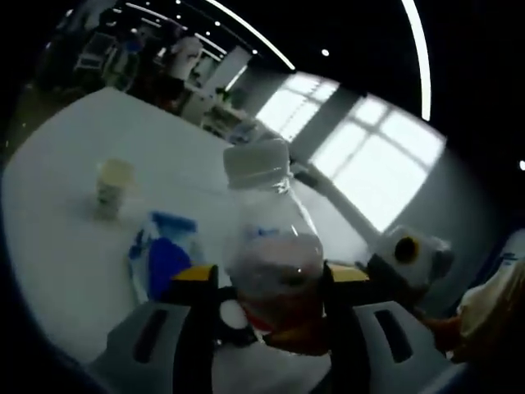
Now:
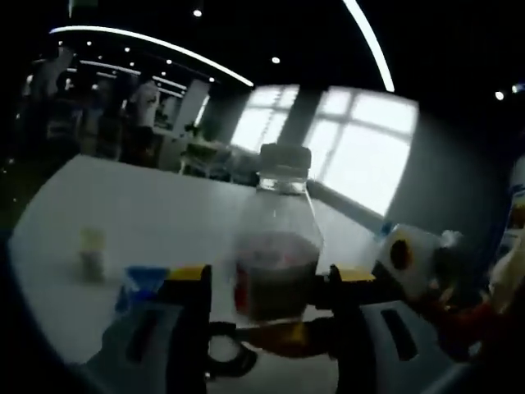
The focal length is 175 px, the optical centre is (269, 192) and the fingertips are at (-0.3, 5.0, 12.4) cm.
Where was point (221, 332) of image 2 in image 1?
[230, 298]
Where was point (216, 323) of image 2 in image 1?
[224, 289]
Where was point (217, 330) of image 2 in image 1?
[226, 295]
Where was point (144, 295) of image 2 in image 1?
[164, 245]
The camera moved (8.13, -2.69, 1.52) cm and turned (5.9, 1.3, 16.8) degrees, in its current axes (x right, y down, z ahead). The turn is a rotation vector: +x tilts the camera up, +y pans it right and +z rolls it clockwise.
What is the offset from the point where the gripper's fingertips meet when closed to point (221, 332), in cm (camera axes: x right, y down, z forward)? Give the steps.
Match in image 1: (230, 298)
Lens distortion: too large to triangulate
Estimated depth: about 22.9 cm
Right of the camera: about -8.6 cm
Down from the camera: about 25.3 cm
From the fingertips = (right, down, depth) - fingertips = (-8.6, 25.3, 22.9) - (-0.3, 5.0, 12.4) = (-8.3, 20.3, 10.5) cm
Is that point where the fingertips would close? no
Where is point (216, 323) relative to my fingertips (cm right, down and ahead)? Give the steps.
Match in image 1: (224, 289)
Lens distortion: too large to triangulate
Estimated depth: about 24.3 cm
Right of the camera: about -9.7 cm
Down from the camera: about 24.3 cm
From the fingertips = (right, down, depth) - fingertips = (-9.7, 24.3, 24.3) - (-0.3, 5.0, 12.4) = (-9.4, 19.3, 11.9) cm
Is that point where the fingertips would close? no
